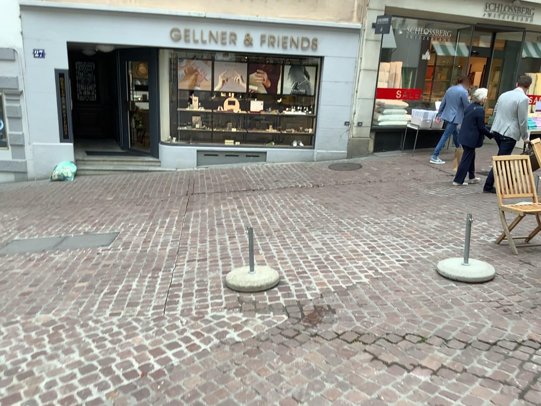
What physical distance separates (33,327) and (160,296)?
916 mm

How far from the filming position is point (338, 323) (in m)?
3.07

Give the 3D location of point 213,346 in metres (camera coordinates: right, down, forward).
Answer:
(-0.33, 0.90, 2.83)

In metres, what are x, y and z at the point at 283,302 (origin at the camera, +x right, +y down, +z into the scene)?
(0.13, 0.75, 3.42)

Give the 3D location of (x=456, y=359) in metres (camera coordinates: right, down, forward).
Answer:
(1.10, 0.90, 2.61)

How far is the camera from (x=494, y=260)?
13.6 feet

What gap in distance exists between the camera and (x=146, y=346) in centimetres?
286

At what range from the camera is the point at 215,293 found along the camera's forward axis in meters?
3.62

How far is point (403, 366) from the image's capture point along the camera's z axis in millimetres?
2559

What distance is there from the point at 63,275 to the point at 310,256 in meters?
2.34

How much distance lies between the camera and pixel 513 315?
10.2ft

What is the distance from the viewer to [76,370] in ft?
8.61

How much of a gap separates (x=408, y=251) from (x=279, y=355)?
220cm

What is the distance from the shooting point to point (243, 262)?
14.0 ft

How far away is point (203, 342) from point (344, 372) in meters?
0.92

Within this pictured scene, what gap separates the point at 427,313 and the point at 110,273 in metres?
2.79

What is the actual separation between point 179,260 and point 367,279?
1.82 meters

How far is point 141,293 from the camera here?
12.1 feet
